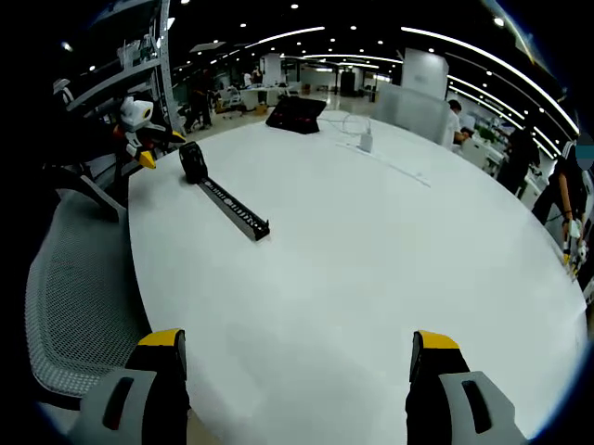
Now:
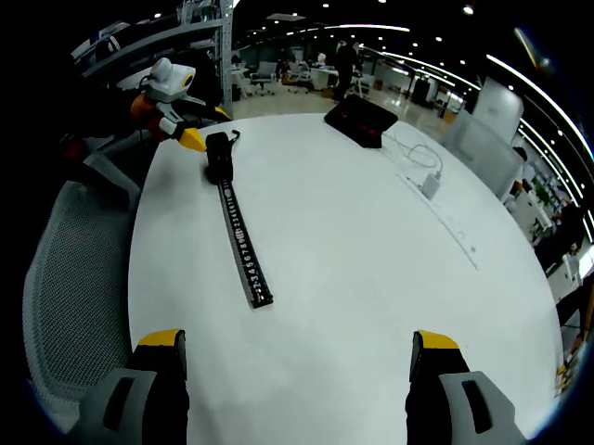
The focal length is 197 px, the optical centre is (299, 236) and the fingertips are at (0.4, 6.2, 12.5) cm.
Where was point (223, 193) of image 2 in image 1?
[204, 185]
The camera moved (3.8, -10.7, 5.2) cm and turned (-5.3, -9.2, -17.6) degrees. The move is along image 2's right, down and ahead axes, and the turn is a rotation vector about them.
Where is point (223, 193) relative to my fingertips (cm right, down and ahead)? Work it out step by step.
In image 1: (204, 185)
Lens distortion: too large to triangulate
Depth by eye ≈ 30.7 cm
Right of the camera ≈ -12.7 cm
Down from the camera ≈ -7.2 cm
Offset = (right, down, depth) - fingertips = (-12.7, -7.2, 30.7) - (0.4, 6.2, 12.5) = (-13.1, -13.4, 18.2) cm
Between the fingers? no
